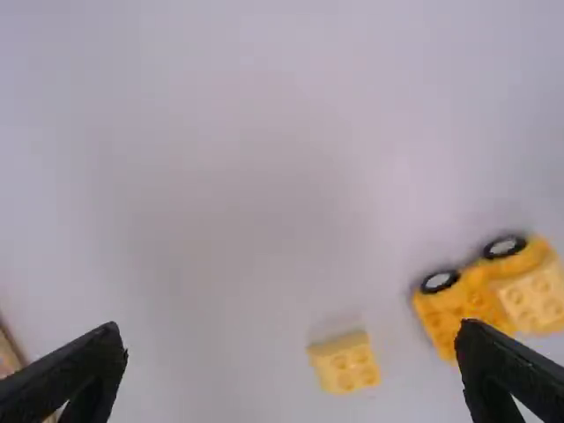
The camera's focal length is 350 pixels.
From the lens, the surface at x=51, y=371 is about 2.6 inches away.
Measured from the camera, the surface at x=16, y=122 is 10.8 inches away.
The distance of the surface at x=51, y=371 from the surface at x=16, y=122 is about 11.4 inches.
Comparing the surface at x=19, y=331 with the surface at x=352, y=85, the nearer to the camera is the surface at x=352, y=85.
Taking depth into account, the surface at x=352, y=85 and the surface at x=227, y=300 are 7.3 inches apart.
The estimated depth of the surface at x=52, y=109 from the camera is 10.6 inches.
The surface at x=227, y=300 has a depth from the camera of 10.6 inches.
